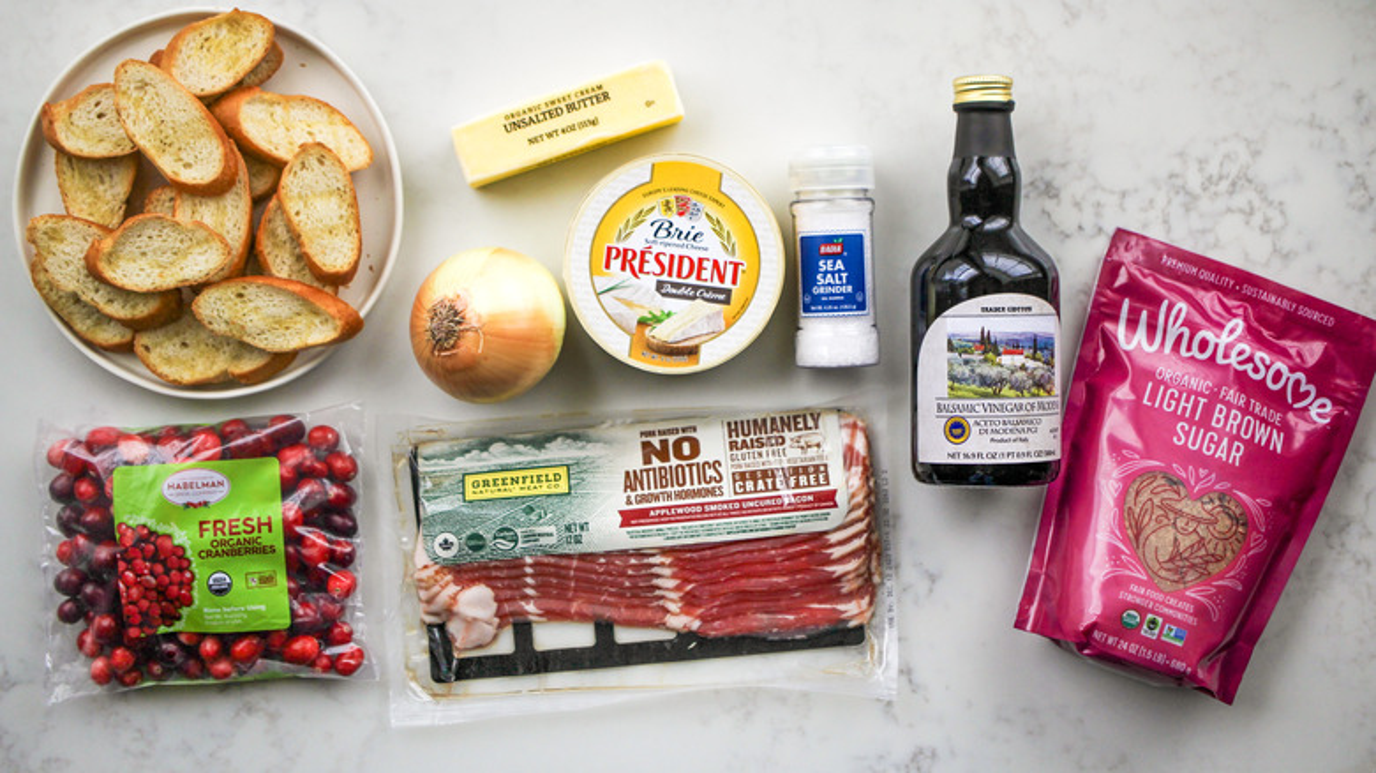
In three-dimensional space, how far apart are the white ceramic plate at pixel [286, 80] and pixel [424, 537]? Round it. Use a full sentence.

The Euclidean distance from the white ceramic plate at pixel [286, 80] to pixel [424, 537] measures 10 inches.

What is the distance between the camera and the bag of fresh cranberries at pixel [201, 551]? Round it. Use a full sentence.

Measured from the camera, the bag of fresh cranberries at pixel [201, 551] is 25 inches away.

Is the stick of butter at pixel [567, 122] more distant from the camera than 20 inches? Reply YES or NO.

YES

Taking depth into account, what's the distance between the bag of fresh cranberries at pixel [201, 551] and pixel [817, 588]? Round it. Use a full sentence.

The vector from the bag of fresh cranberries at pixel [201, 551] to pixel [817, 588] has a length of 13 inches.

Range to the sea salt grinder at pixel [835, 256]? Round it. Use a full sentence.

The sea salt grinder at pixel [835, 256] lies at roughly 23 inches from the camera.

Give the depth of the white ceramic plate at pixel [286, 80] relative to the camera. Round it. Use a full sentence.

Judging by eye, the white ceramic plate at pixel [286, 80] is 25 inches from the camera.

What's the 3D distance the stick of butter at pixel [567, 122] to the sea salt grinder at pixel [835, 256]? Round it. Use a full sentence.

distance from the stick of butter at pixel [567, 122] to the sea salt grinder at pixel [835, 256] is roughly 6 inches

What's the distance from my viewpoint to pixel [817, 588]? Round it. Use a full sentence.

The range from the camera to pixel [817, 588] is 26 inches.

